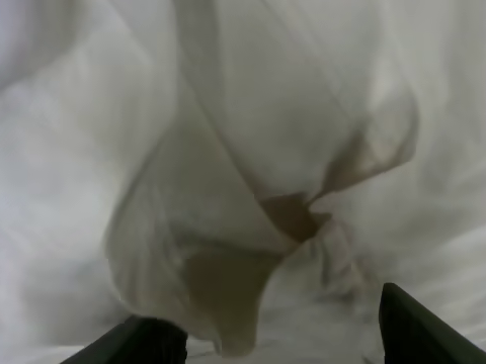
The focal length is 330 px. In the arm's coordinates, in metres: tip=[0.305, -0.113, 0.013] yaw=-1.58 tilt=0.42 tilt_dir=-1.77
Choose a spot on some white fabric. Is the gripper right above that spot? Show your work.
White fabric: pixel (411, 112)
Spot straight below the gripper: (258, 248)
Gap right in the picture ≈ 0.058 m
Gap up in the picture ≈ 0.042 m
Picture right, in the arm's axes = (cos(yaw), sin(yaw)) = (cos(-1.58), sin(-1.58)) = (-0.009, -1.000)
Picture up, in the arm's axes = (-sin(yaw), cos(yaw)) = (1.000, -0.009)
Move = gap right × picture right + gap up × picture up = 0.058 × (-0.009, -1.000) + 0.042 × (1.000, -0.009) = (0.041, -0.058) m
Target = tip + move = (0.305, -0.113) + (0.041, -0.058) = (0.346, -0.171) m
Distance to move = √(0.041² + (-0.058)²) = 0.071 m
Lined up (within 0.02 m)? 0.071 ≥ 0.02, so no
